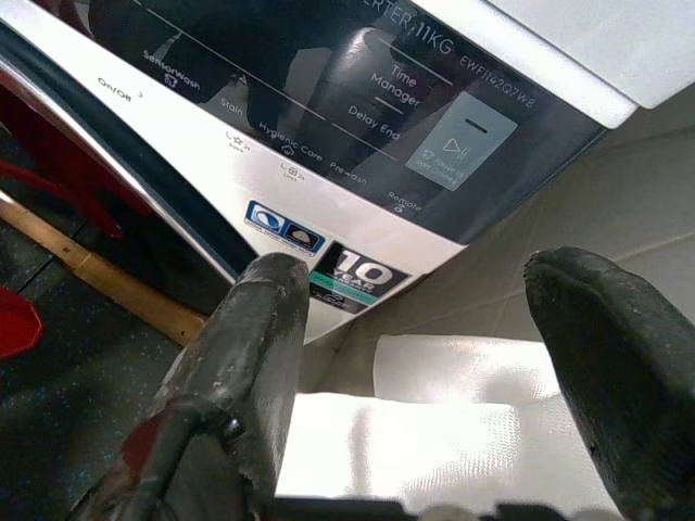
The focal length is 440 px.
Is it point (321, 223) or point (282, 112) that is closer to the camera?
point (282, 112)

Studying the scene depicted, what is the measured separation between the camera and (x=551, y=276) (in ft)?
0.290

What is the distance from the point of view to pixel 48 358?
62.1 cm

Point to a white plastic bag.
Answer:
(433, 424)

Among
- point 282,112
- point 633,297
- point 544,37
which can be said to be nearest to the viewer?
point 633,297

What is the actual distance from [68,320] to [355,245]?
0.612 m

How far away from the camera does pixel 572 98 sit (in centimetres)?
12.9

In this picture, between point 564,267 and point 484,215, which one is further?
point 484,215

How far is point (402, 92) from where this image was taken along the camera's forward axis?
155 mm

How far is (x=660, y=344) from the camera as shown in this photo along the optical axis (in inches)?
2.41

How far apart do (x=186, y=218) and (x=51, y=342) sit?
534 mm

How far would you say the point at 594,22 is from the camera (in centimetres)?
11.0

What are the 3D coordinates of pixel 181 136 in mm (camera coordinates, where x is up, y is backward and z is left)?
(62, -213, 85)

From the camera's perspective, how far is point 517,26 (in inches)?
4.63

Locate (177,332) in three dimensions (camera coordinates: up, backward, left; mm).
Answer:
(-121, -702, 288)

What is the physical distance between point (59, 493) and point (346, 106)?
69.3 centimetres

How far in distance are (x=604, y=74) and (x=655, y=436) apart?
103 mm

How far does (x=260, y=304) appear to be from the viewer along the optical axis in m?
0.068
